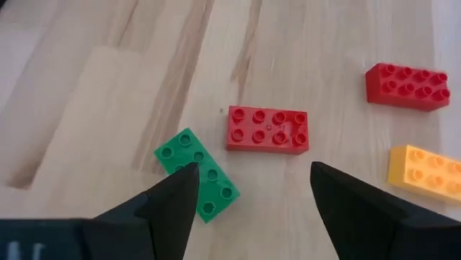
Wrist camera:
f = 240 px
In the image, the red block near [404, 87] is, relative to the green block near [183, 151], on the right.
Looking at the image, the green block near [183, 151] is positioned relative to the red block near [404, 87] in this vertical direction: down.
